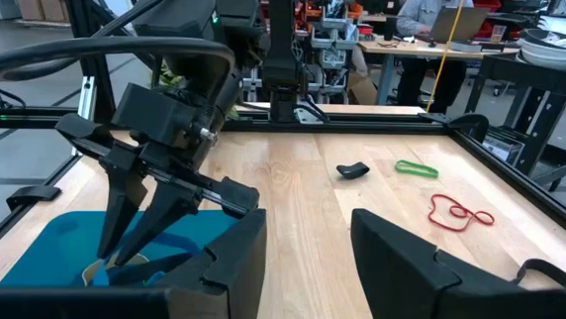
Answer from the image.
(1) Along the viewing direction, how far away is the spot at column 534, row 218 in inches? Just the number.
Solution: 17.8
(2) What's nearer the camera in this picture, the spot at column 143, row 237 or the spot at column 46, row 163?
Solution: spot at column 143, row 237
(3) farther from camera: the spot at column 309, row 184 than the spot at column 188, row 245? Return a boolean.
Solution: true
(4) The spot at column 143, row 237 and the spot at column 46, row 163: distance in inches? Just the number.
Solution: 85.5
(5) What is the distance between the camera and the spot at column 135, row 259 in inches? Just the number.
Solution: 13.0
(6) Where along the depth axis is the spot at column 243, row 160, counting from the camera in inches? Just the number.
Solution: 21.8
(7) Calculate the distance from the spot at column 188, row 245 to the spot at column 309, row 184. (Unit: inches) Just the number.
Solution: 8.7
